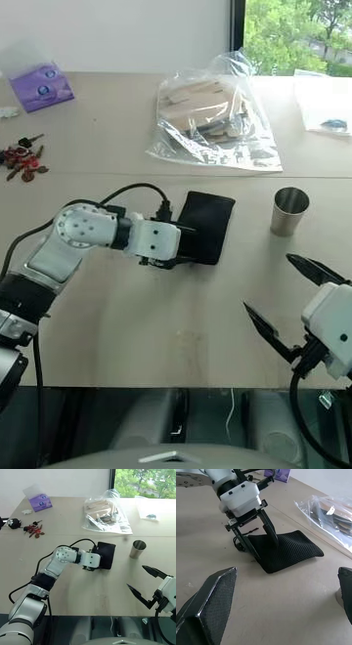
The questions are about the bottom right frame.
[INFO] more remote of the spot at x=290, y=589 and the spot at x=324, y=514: the spot at x=324, y=514
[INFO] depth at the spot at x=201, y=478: 24.7 centimeters
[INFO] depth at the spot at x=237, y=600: 20.3 centimeters
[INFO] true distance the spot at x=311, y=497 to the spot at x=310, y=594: 35.8 centimeters
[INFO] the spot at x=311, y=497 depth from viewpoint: 46.9 centimeters
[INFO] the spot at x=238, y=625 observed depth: 17.9 centimeters
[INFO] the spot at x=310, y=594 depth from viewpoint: 23.6 centimeters
